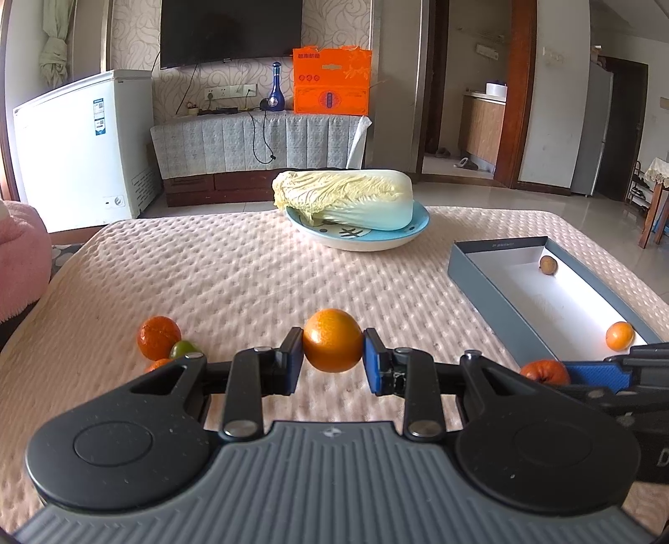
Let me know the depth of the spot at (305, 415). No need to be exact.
approximately 0.20 m
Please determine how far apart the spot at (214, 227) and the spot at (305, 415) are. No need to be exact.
approximately 0.33 m
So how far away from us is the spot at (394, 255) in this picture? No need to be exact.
approximately 0.40 m
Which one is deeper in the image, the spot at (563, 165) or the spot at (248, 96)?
the spot at (563, 165)
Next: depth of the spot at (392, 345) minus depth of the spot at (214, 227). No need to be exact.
approximately -0.18 m
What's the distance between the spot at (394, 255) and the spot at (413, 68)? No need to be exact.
approximately 1.99 m
